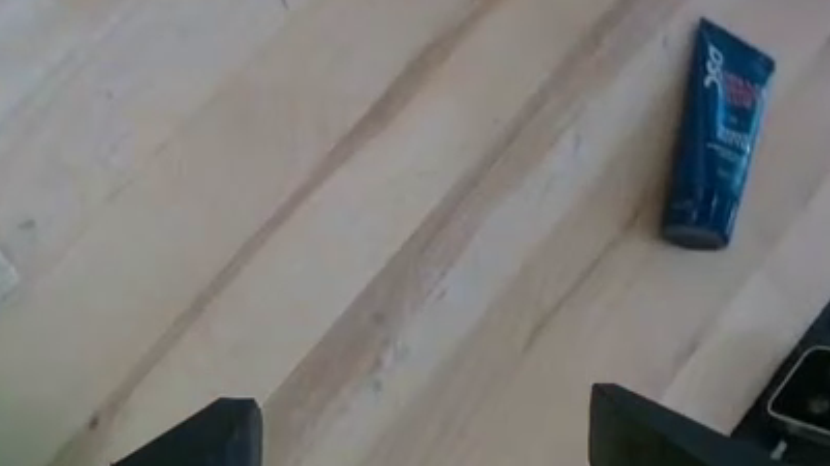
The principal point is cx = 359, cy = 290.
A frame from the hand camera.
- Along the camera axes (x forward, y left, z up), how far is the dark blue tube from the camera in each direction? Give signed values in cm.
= (30.3, -17.1, 10.2)
